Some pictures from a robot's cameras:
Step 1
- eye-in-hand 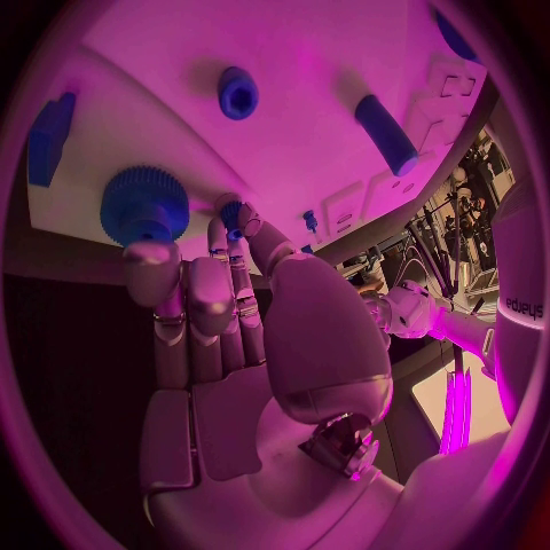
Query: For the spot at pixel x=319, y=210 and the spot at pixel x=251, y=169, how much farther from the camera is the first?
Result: 0.088 m
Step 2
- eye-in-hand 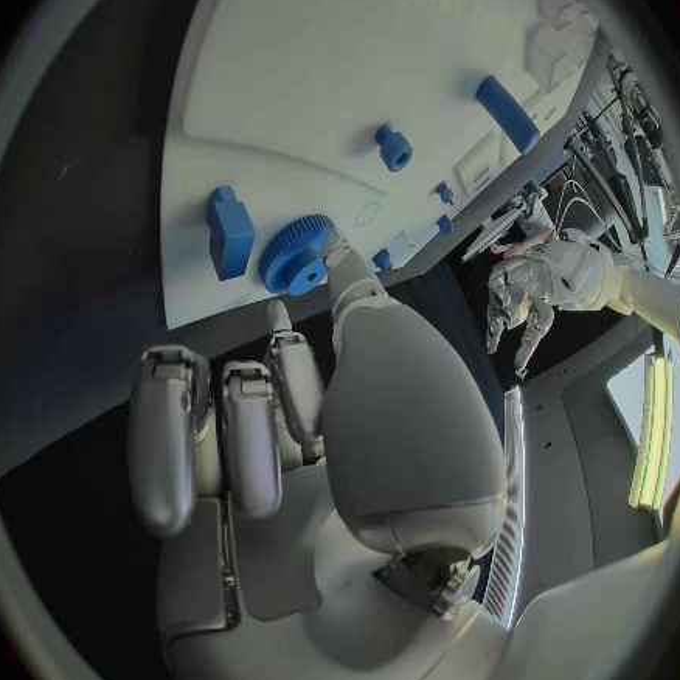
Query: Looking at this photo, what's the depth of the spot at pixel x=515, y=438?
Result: 1.642 m
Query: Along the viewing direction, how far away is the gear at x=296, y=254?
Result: 0.126 m
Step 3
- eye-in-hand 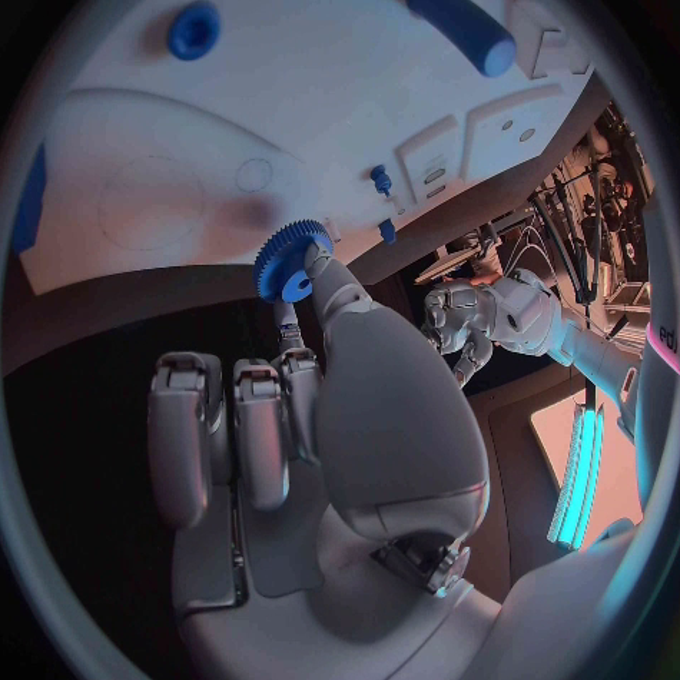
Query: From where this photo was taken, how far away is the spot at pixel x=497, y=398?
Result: 2.052 m
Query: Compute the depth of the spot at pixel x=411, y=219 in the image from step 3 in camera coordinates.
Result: 0.269 m
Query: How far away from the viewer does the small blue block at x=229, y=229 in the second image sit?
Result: 0.064 m
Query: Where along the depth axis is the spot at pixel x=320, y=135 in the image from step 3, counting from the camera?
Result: 0.085 m
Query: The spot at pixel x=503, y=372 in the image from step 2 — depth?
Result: 2.063 m
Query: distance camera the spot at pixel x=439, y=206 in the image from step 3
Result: 0.262 m
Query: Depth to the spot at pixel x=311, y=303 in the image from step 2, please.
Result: 0.299 m
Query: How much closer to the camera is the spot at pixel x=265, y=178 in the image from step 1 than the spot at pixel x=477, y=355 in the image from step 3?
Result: 0.119 m
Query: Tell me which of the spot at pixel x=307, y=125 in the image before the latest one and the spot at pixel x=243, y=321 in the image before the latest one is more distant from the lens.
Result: the spot at pixel x=243, y=321 in the image before the latest one
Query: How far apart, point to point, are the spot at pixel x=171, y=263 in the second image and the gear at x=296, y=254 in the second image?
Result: 0.073 m
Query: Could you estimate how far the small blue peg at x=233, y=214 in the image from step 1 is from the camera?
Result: 0.114 m
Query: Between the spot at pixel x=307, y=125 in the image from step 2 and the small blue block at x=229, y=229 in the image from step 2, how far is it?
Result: 0.042 m
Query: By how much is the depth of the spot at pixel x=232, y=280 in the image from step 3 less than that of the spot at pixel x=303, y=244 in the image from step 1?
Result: 0.048 m
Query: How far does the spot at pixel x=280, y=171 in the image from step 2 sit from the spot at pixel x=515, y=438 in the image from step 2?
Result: 2.588 m
